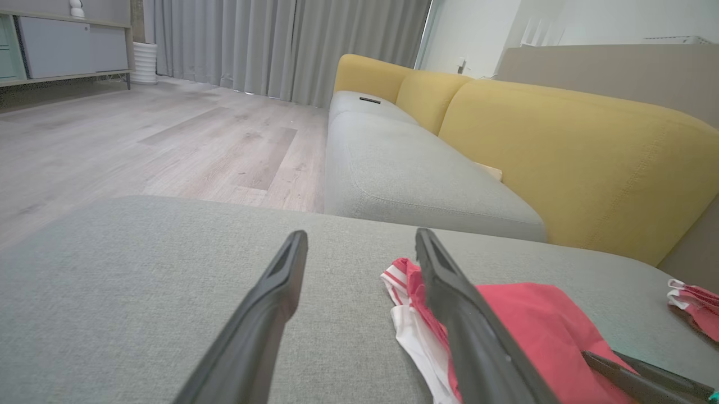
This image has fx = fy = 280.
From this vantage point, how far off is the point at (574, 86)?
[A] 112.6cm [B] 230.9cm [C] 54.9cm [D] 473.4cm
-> [A]
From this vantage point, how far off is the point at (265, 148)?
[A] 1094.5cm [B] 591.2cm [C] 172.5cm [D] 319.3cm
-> [C]
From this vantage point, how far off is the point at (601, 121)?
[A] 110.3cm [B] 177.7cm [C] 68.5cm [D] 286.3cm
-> [C]
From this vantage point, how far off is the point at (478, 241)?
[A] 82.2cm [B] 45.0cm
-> [B]
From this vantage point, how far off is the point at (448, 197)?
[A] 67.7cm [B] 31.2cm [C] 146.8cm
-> [A]
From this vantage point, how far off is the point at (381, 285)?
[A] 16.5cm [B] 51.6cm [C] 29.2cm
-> [C]
